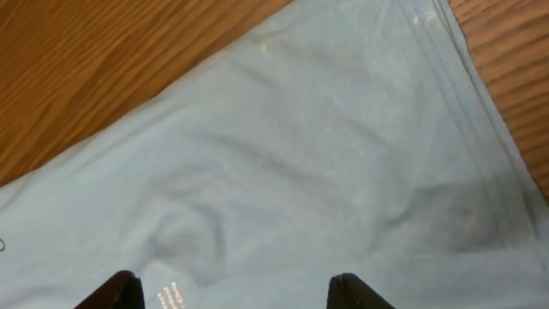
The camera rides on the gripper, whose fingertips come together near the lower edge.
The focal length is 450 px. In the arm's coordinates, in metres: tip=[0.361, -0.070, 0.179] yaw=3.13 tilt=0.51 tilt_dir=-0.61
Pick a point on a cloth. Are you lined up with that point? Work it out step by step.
Cloth: at (317, 162)
Where the gripper would land: (368, 149)
Gap right in the image ≈ -0.031 m
Gap up in the image ≈ -0.011 m
Image right, in the arm's axes = (cos(yaw), sin(yaw)) = (cos(3.13), sin(3.13)) = (-1.000, 0.012)
Image up, in the arm's axes = (-sin(yaw), cos(yaw)) = (-0.012, -1.000)
Move = gap right * image right + gap up * image up = -0.031 * (-1.000, 0.012) + (-0.011) * (-0.012, -1.000) = (0.031, 0.011) m
New position = tip + move = (0.361, -0.070) + (0.031, 0.011) = (0.392, -0.059) m
Length of the move = sqrt(0.031^2 + 0.011^2) = 0.033 m
Lined up (within 0.02 m)? 0.033 >= 0.02, so no
